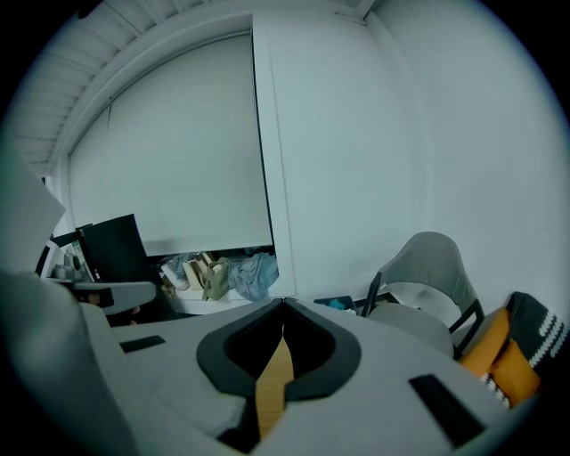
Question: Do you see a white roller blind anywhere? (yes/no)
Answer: yes

